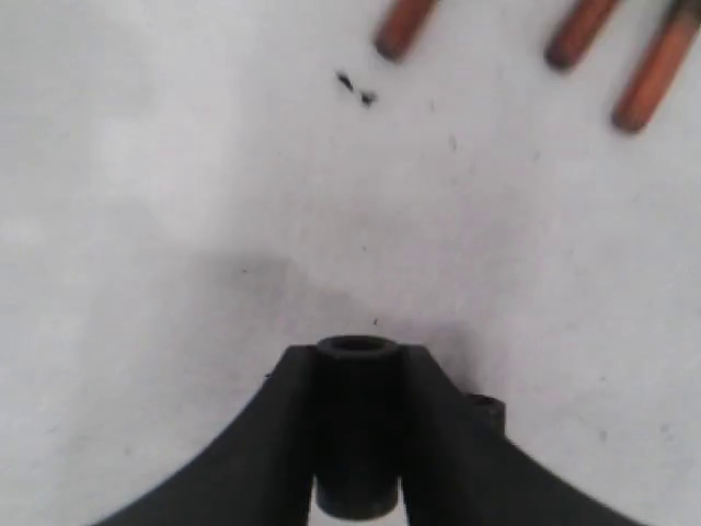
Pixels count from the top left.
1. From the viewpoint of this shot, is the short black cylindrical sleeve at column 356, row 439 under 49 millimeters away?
No.
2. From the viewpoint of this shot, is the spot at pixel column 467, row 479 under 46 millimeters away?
No.
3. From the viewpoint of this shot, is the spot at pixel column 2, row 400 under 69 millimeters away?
No.
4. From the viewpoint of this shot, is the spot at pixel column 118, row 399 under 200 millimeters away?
Yes.
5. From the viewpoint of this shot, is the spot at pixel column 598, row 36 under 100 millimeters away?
No.
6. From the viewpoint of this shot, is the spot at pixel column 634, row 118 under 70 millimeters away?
No.
